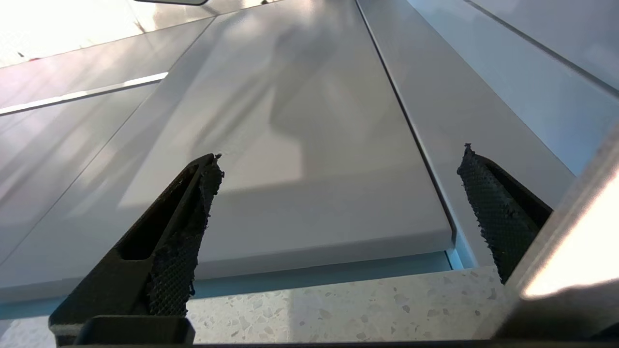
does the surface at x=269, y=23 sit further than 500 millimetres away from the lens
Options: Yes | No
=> Yes
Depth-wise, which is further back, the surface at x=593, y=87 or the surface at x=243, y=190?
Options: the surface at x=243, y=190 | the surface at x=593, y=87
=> the surface at x=243, y=190
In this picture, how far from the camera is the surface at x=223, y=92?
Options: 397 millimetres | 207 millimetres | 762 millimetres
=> 397 millimetres
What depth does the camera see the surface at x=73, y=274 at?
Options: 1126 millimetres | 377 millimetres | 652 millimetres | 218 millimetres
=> 218 millimetres
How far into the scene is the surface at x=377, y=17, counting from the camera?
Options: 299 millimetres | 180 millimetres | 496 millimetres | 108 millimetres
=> 496 millimetres
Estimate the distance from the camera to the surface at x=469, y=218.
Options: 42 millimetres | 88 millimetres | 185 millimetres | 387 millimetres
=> 185 millimetres
